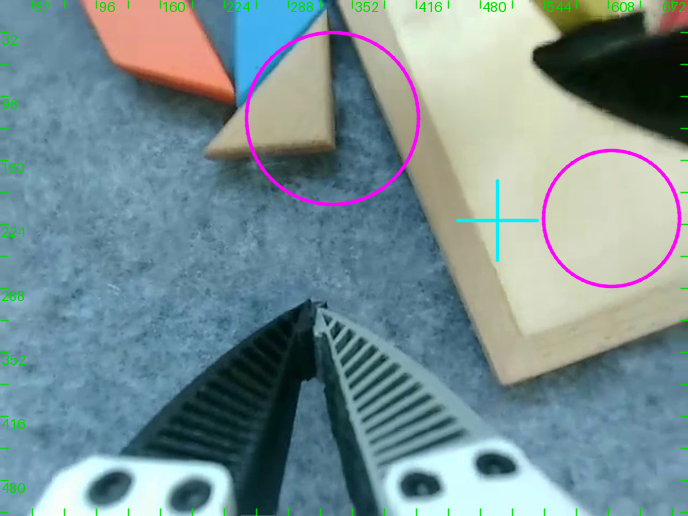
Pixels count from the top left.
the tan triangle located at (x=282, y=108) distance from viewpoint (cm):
13
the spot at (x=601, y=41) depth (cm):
9
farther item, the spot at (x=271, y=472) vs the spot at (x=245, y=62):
spot at (x=245, y=62)
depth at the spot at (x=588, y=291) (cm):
12
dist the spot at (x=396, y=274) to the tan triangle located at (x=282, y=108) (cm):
5
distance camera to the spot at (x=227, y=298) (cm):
14
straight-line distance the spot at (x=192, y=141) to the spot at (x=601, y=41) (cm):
10
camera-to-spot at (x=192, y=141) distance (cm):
14
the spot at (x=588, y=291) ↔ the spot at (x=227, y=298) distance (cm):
10
